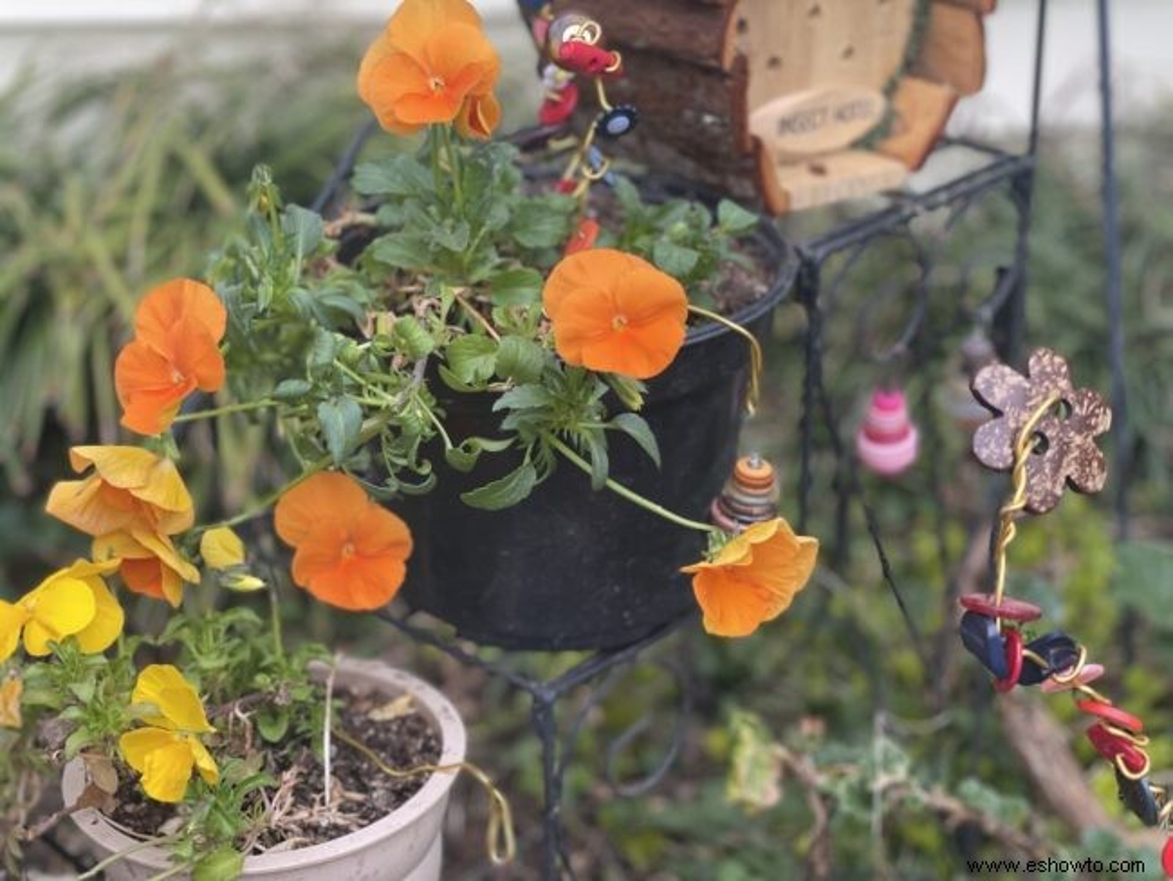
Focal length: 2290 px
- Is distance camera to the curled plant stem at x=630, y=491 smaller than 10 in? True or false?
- false
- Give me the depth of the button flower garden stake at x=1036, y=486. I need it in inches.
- 29.9 in
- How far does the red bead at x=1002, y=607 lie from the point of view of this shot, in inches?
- 29.6 in
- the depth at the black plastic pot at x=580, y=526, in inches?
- 32.7 in
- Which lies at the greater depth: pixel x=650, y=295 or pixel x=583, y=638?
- pixel x=583, y=638
